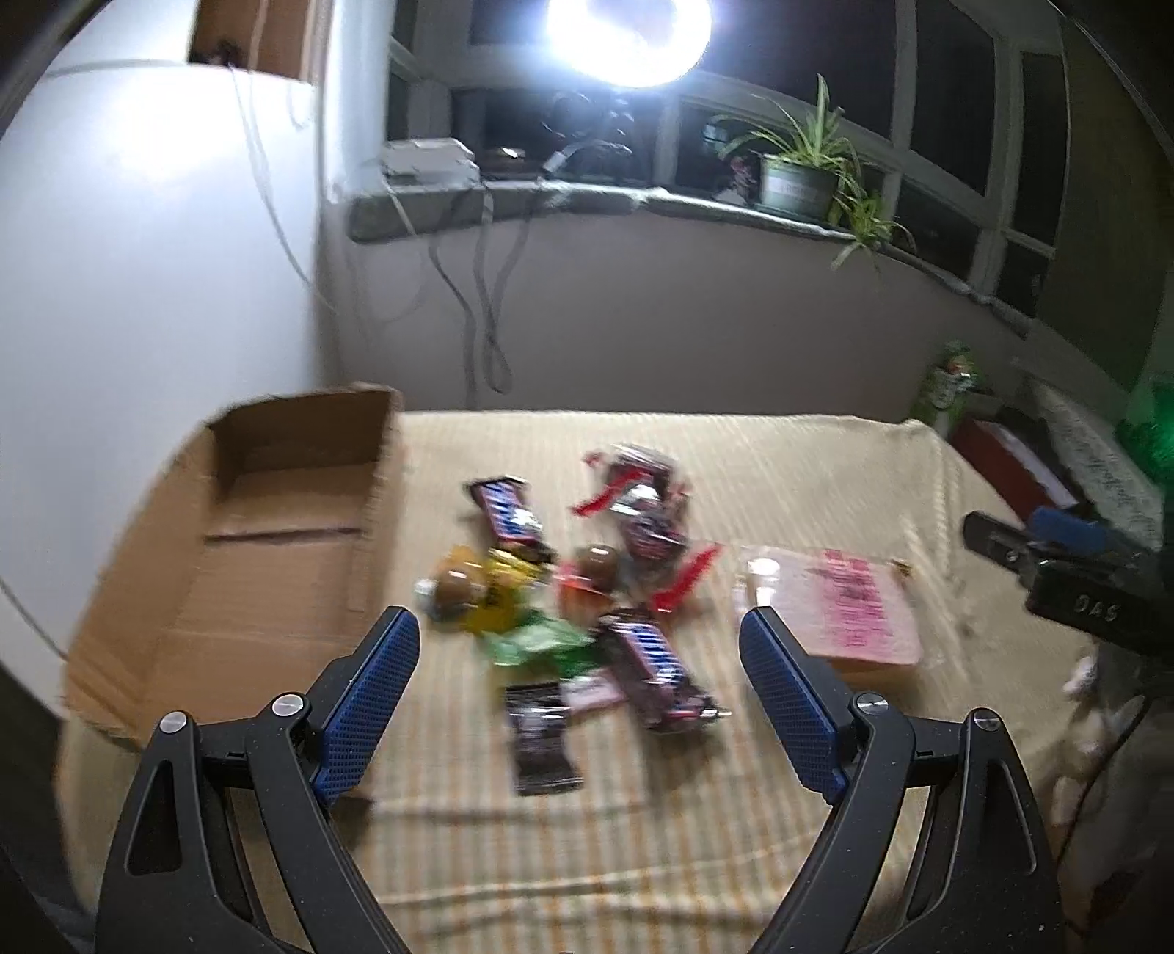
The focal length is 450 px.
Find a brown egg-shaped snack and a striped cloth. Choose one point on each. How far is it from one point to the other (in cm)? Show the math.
Brown egg-shaped snack: at (596, 561), depth ≈ 25.4 cm
Striped cloth: at (679, 846), depth ≈ 14.0 cm
Difference across the image ≈ 11.3 cm
Depth difference = 25.4 - 14.0 = 11.4 cm
Total distance = √(difference across the image² + depth difference²) = √(11.3² + 11.4²) = 16.1 cm
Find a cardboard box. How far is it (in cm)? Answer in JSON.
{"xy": [246, 574], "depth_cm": 22.5}
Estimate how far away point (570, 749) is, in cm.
17.7
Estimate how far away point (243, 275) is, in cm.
36.2
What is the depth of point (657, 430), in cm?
39.2
